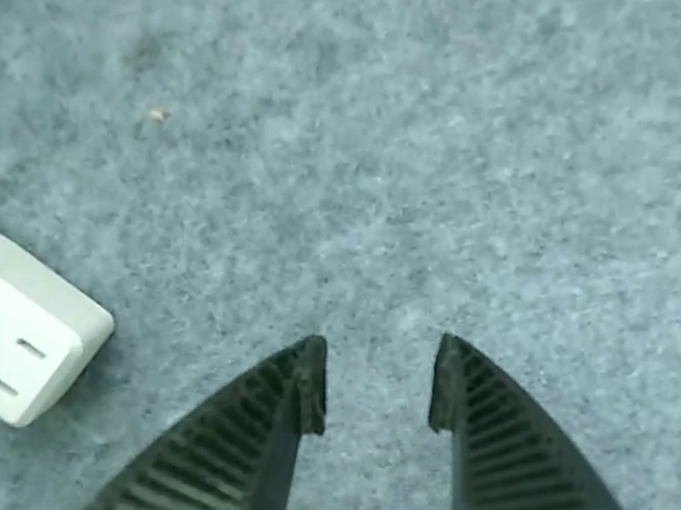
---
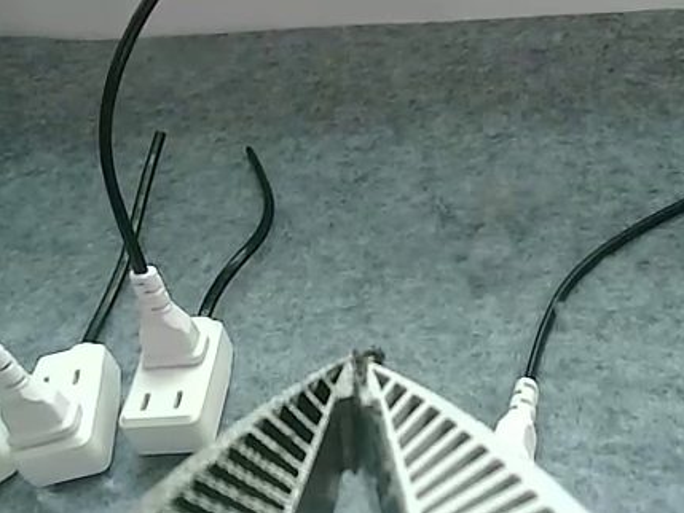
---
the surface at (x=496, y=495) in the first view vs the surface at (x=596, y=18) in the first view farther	The surface at (x=596, y=18) in the first view.
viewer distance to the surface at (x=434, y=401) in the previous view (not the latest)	12.1 cm.
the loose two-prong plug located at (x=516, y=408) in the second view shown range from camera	22.7 cm.
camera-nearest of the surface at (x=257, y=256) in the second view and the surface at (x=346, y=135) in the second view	The surface at (x=257, y=256) in the second view.
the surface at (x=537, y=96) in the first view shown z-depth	13.4 cm.
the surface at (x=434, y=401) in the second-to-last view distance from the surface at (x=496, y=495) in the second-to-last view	3.6 cm.
